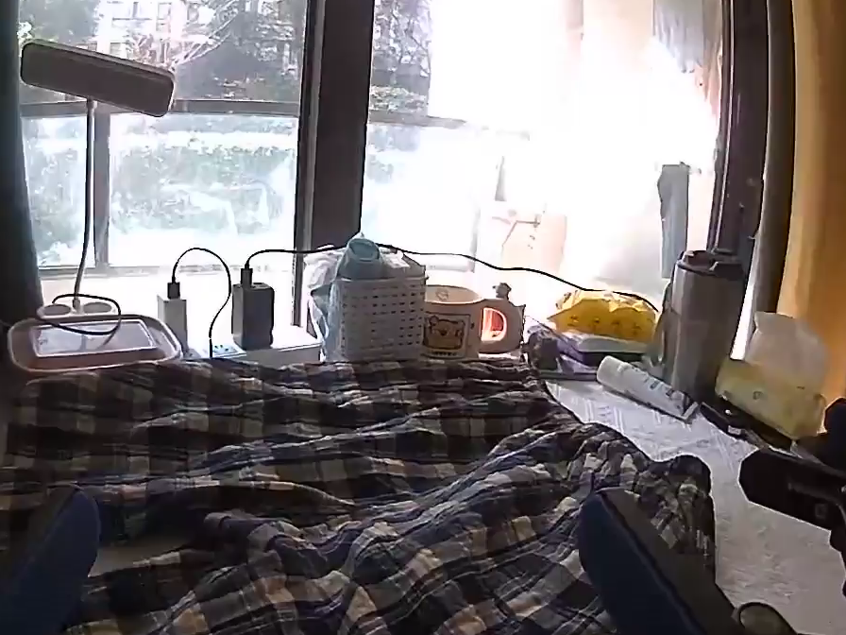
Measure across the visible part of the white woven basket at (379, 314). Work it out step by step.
Physical size ≈ 10.0 cm
Opposite edges: (331, 316), (423, 316)
Apparent size = 423 − 331 = 92 px
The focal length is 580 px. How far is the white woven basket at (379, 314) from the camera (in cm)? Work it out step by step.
Depth = focal length × physical size ÷ apparent size = 580 × 10.0 ÷ 92 = 63.0 cm
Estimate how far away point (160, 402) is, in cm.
46.4
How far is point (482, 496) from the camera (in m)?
0.341
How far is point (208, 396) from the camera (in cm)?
48.5
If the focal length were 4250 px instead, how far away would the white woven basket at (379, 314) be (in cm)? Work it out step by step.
Depth = focal length × physical size ÷ apparent size = 4250 × 10.0 ÷ 92 = 462.0 cm
